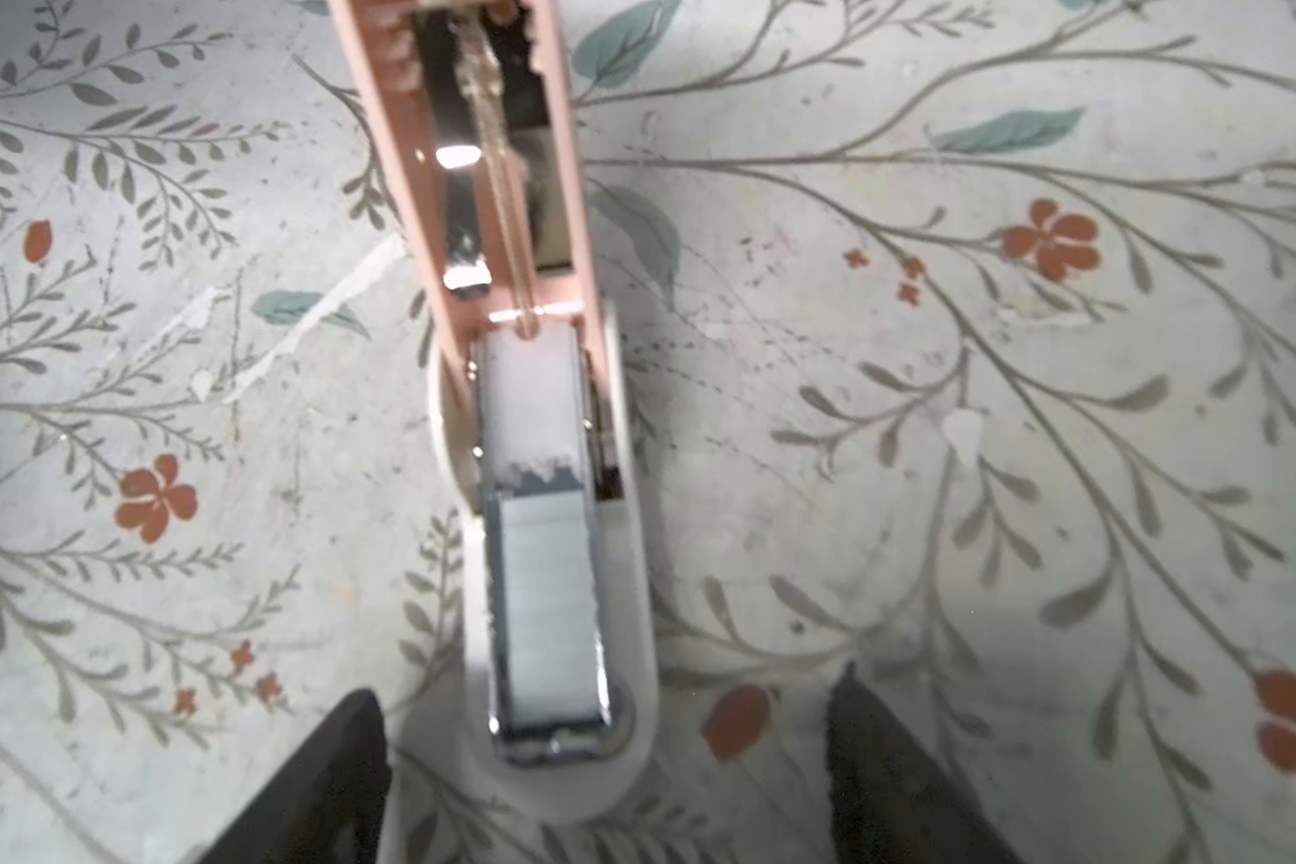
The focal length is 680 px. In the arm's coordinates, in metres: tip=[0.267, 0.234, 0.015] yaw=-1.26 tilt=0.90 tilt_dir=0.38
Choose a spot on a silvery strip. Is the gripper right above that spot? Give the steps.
Silvery strip: pixel (546, 589)
Spot straight below the gripper: (600, 728)
Offset right in the image ~ -0.006 m
Offset up in the image ~ 0.016 m
Image right, in the arm's axes = (cos(yaw), sin(yaw)) = (cos(-1.26), sin(-1.26)) = (0.306, -0.952)
Image up, in the arm's axes = (-sin(yaw), cos(yaw)) = (0.952, 0.306)
Move = offset right * image right + offset up * image up = -0.006 * (0.306, -0.952) + 0.016 * (0.952, 0.306) = (0.013, 0.011) m
New position = tip + move = (0.267, 0.234) + (0.013, 0.011) = (0.280, 0.245) m
Length of the move = sqrt(0.013**2 + 0.011**2) = 0.017 m
Lined up (within 0.02 m)? 0.017 < 0.02, so yes
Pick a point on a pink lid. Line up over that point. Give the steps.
Pink lid: pixel (450, 63)
Spot straight below the gripper: (600, 728)
Offset right in the image ~ -0.012 m
Offset up in the image ~ 0.066 m
Image right, in the arm's axes = (cos(yaw), sin(yaw)) = (cos(-1.26), sin(-1.26)) = (0.306, -0.952)
Image up, in the arm's axes = (-sin(yaw), cos(yaw)) = (0.952, 0.306)
Move = offset right * image right + offset up * image up = -0.012 * (0.306, -0.952) + 0.066 * (0.952, 0.306) = (0.059, 0.032) m
New position = tip + move = (0.267, 0.234) + (0.059, 0.032) = (0.326, 0.266) m
Length of the move = sqrt(0.059**2 + 0.032**2) = 0.067 m
Lined up before moving (within 0.02 m)? 0.067 >= 0.02, so no
